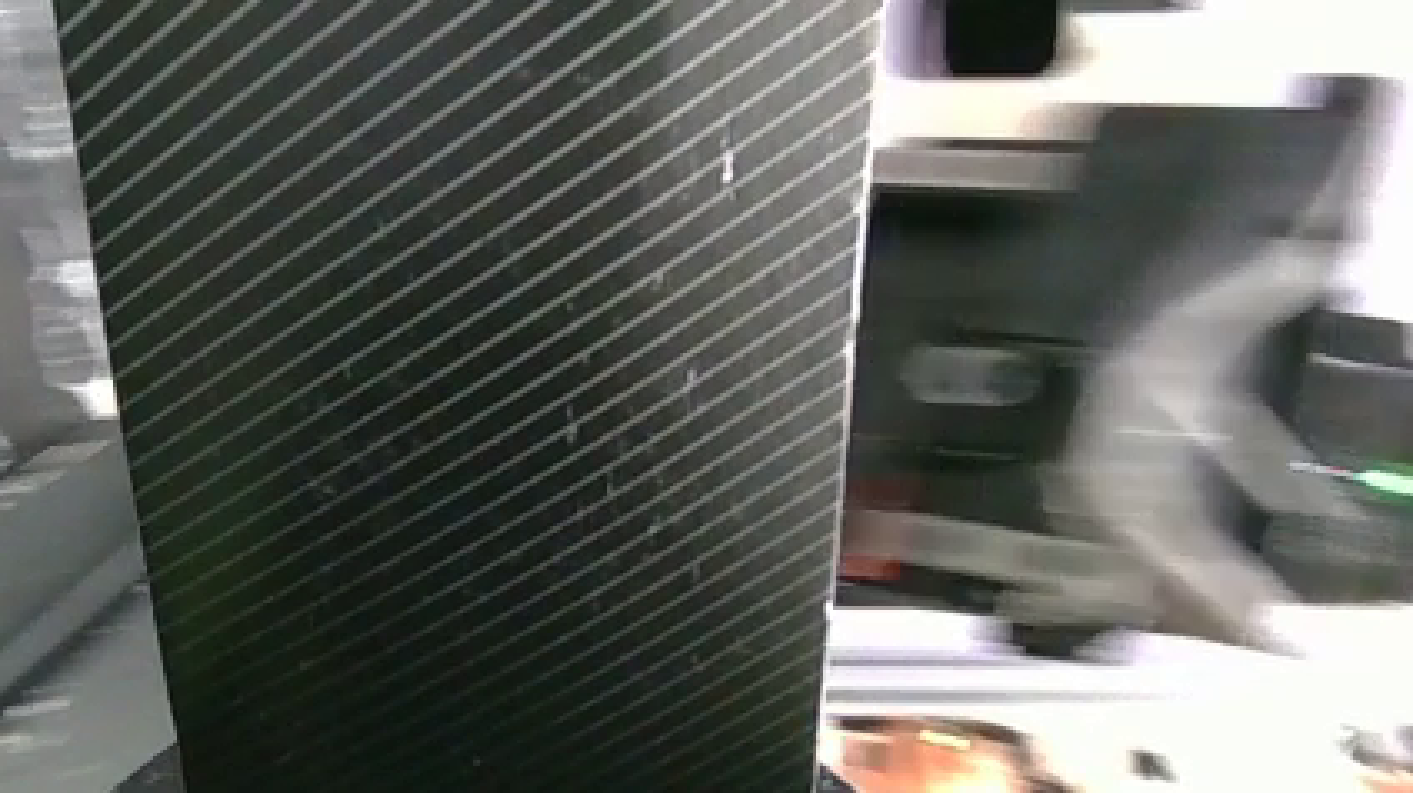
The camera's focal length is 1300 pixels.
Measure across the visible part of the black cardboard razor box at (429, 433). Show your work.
Actual size ≈ 5.1 cm
Edge pixels: (128, 433), (841, 433)
Size in pixels = 841 − 128 = 713 px
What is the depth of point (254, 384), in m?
0.092
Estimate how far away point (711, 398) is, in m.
0.091
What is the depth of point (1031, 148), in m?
0.264
